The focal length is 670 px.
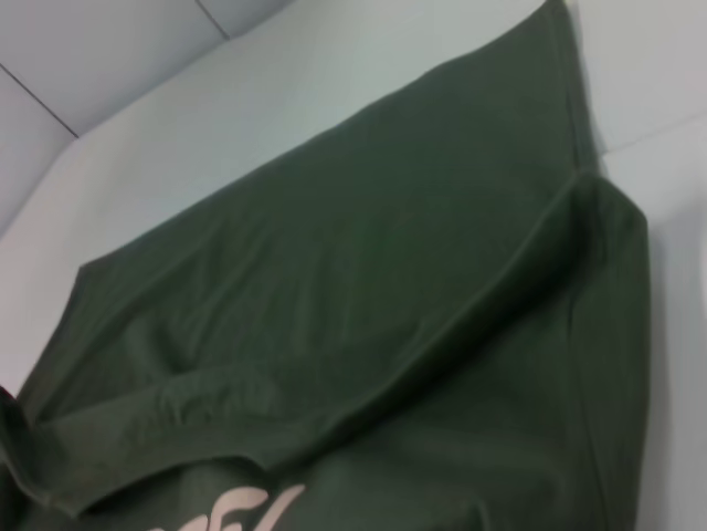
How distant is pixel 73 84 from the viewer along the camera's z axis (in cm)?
111.8

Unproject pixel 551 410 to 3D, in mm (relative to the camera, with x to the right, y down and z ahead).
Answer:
(76, 57, 268)

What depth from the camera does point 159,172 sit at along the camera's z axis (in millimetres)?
790

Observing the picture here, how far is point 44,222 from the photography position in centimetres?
94.7

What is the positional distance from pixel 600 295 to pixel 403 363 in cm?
9.5

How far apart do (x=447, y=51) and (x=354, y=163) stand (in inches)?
5.08

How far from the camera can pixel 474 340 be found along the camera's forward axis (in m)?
0.31

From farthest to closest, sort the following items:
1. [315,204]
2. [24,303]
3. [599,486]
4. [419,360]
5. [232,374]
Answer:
[24,303]
[315,204]
[232,374]
[419,360]
[599,486]

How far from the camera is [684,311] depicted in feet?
0.87

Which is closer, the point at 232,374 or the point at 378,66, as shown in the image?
the point at 232,374

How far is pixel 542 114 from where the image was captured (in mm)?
409

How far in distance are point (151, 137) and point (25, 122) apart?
37.3cm

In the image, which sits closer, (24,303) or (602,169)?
(602,169)

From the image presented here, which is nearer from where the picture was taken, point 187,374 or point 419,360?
point 419,360

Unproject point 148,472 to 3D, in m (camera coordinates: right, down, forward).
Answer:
(-0.125, 0.121, 0.399)

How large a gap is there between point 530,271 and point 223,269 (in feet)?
0.93

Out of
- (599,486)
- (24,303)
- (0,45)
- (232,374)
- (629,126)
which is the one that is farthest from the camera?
(0,45)

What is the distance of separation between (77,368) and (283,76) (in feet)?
1.26

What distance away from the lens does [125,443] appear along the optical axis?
43.5 centimetres

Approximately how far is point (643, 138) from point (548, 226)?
80mm

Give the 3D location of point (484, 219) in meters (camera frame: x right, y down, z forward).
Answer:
(0.069, -0.027, 0.373)

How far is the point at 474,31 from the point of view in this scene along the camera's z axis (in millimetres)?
545

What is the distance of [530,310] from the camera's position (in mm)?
308
